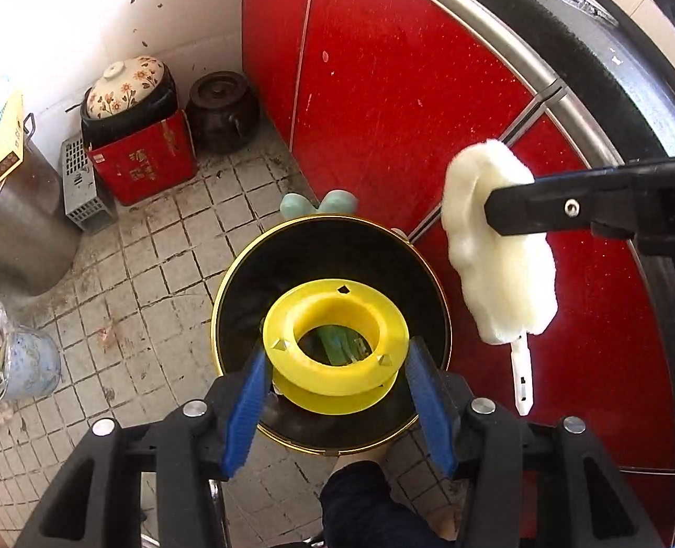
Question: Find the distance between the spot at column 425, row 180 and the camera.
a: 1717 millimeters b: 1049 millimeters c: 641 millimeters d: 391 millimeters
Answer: d: 391 millimeters

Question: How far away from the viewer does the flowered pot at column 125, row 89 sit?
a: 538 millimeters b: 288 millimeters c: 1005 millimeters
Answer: a: 538 millimeters

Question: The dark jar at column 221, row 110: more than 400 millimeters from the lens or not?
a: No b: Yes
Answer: b: Yes

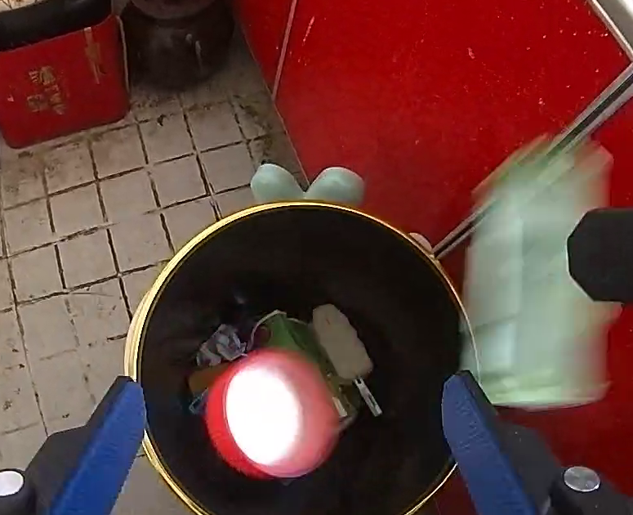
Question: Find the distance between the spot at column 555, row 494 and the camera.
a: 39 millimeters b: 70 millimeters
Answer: b: 70 millimeters

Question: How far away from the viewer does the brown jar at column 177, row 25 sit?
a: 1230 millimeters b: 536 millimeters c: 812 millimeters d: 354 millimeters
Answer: c: 812 millimeters

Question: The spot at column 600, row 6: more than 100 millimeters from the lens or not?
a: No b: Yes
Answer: b: Yes

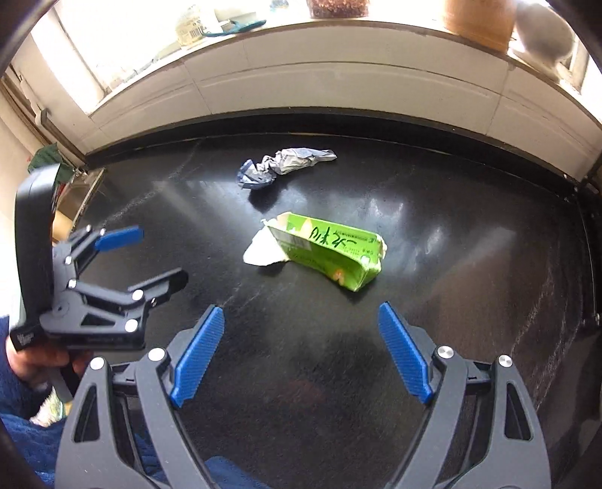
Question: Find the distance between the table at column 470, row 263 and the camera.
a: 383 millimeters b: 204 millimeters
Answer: b: 204 millimeters

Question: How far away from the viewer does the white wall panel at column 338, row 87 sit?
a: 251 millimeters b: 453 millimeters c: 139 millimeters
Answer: a: 251 millimeters

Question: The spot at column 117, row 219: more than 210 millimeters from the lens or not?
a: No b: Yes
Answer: b: Yes

